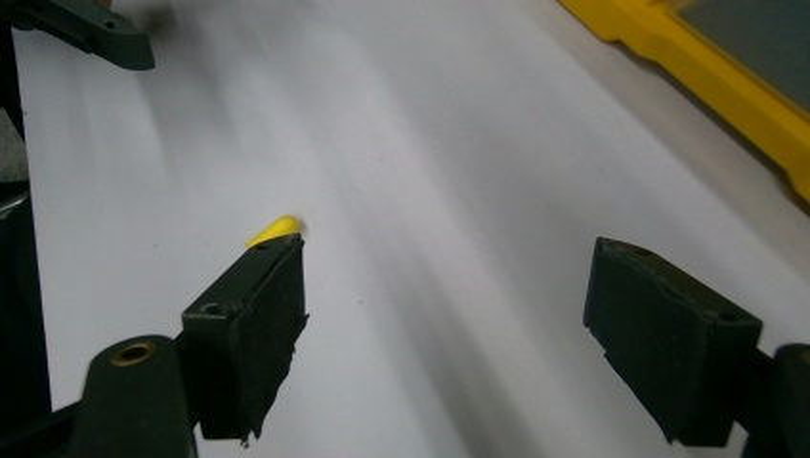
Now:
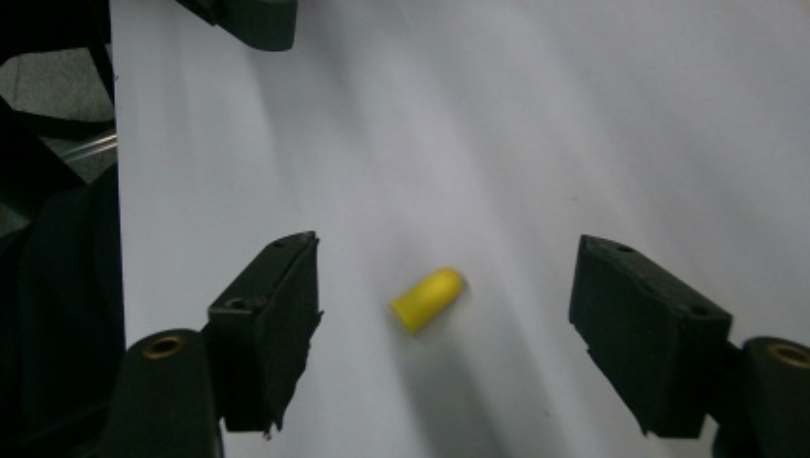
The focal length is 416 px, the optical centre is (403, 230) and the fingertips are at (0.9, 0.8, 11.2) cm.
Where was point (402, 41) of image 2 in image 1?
[261, 62]
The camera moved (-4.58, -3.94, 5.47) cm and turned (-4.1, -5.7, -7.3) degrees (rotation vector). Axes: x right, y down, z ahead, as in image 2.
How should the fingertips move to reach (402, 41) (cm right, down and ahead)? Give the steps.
In image 1: (261, 62)
Lens distortion: small
Corrected for the turn = (261, 62) rotated by (4.1, 5.7, 7.3) degrees = (326, 17)
Disparity in x = 326 - 402 = -76 px
Pixels from centre = 326 - 403 = -77 px
Depth = (focal length × move right - pixels from centre × move ahead) / disparity = (416 × (-4.58) - (-77) × 5.47) / (-76) = (-1905.28 - (-421.19)) / (-76) = -1484.09 / (-76) = 19.5 cm
Right of the camera = (x - centre x) × depth / focal length = (402 - 403) × 19.5 / 416 = 0.0 cm
Down from the camera = (y - centre y) × depth / focal length = (41 - 230) × 19.5 / 416 = -8.9 cm
Offset = (right, down, depth) - fingertips = (0.0, -8.9, 19.5) - (0.9, 0.8, 11.2) = (-0.9, -9.7, 8.3) cm
Between the fingers? no
